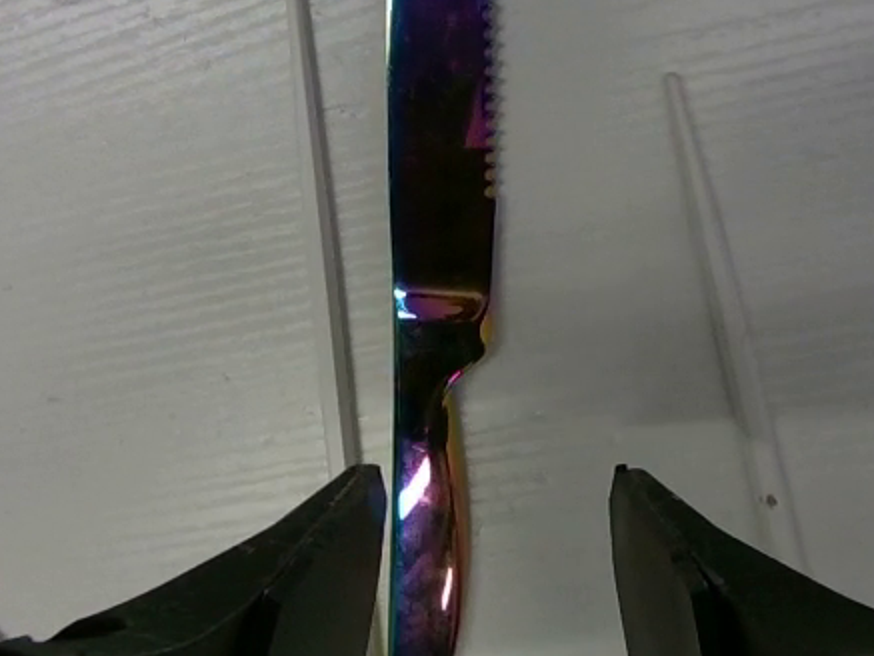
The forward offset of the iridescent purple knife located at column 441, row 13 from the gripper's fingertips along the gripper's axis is 2.1 in.
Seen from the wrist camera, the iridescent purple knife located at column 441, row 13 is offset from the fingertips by 0.4 in left.
